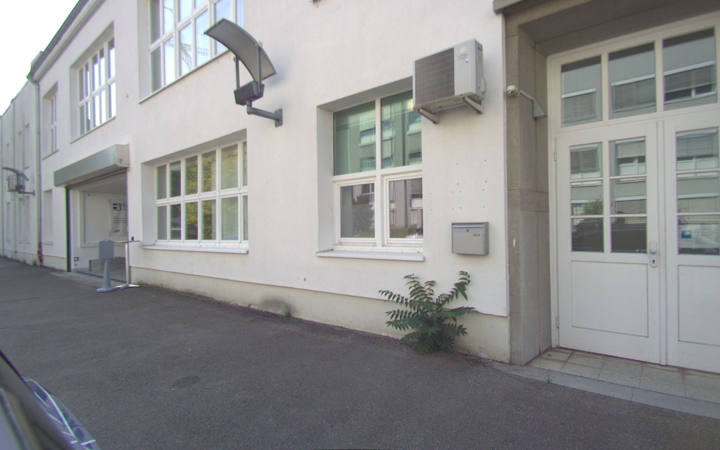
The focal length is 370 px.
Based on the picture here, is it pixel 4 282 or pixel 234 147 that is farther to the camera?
pixel 4 282

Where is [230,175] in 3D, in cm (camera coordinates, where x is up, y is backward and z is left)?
(101, -810, 267)

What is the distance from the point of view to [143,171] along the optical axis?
968cm

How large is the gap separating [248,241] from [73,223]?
37.7ft

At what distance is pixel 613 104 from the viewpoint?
12.4 ft

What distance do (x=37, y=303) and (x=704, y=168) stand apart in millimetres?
10765

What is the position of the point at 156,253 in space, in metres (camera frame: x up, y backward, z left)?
(-0.69, -9.00, 4.76)

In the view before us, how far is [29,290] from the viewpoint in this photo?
399 inches

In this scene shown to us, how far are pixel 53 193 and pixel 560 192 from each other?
67.6 feet

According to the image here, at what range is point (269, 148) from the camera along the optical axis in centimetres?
613

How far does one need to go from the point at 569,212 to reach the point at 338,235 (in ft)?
9.96

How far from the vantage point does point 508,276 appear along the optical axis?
365 centimetres

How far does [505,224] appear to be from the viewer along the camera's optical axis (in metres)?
3.68

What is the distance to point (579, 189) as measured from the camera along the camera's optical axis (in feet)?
13.3

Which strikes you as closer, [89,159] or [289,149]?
[289,149]

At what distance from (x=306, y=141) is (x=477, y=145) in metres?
2.64

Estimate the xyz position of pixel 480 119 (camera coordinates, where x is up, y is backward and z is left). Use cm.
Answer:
(105, -387, -130)

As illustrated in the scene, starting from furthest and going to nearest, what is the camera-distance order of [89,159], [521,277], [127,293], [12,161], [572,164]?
[12,161], [89,159], [127,293], [572,164], [521,277]

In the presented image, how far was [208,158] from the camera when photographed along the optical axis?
8.56 m

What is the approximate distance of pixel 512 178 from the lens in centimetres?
372

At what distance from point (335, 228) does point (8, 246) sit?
85.8ft

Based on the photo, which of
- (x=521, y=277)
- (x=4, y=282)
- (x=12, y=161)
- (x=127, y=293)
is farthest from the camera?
(x=12, y=161)

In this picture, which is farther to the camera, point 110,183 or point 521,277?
point 110,183
